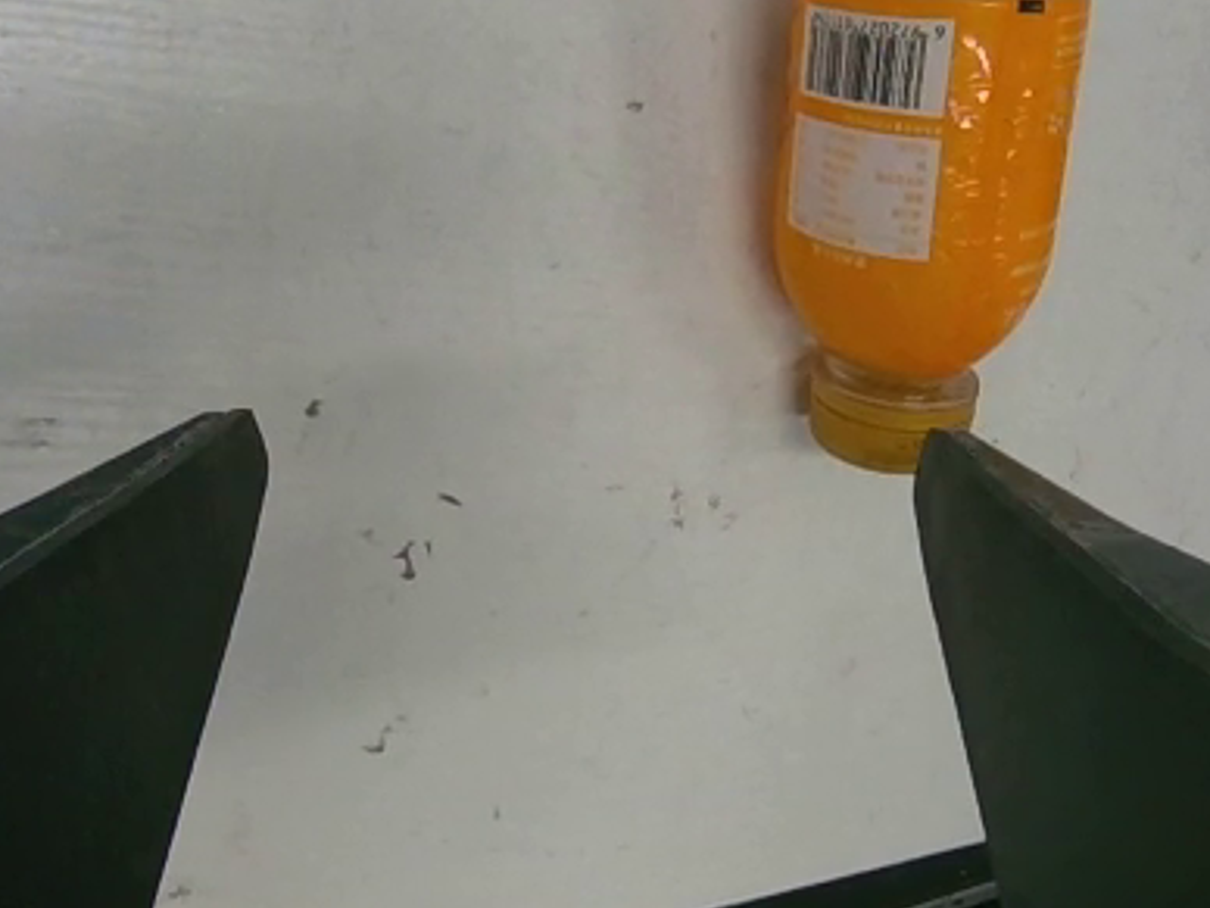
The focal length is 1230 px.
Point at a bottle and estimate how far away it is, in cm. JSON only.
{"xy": [930, 60], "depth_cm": 24.4}
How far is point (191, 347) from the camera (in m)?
0.24
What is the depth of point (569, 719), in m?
0.30
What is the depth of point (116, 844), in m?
0.11
